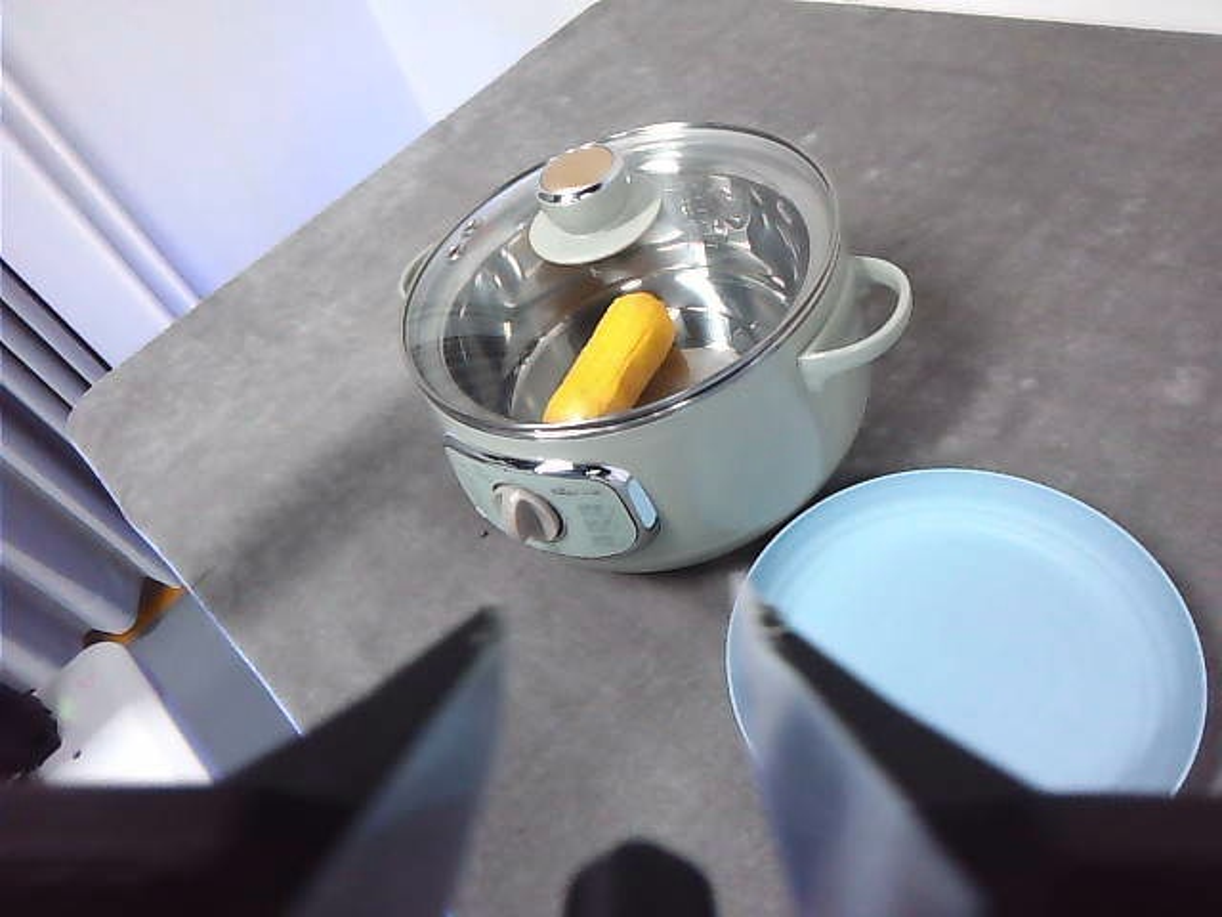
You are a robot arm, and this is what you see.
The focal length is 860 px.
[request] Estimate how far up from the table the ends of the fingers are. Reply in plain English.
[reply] The drop is 287 millimetres.
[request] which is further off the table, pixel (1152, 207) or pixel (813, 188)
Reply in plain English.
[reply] Pixel (813, 188) is higher.
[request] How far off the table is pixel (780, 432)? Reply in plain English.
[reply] Its height is 86 millimetres.
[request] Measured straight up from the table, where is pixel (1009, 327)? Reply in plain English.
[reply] It's 0 millimetres up.
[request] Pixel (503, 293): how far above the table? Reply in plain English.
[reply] Its height is 99 millimetres.
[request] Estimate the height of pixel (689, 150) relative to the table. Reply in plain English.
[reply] Its height is 133 millimetres.
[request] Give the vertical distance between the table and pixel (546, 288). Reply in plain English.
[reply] It's 84 millimetres up.
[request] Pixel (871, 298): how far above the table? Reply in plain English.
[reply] Its height is 111 millimetres.
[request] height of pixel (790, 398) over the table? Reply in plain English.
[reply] Its height is 101 millimetres.
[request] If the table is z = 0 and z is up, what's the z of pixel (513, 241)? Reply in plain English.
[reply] Its height is 121 millimetres.
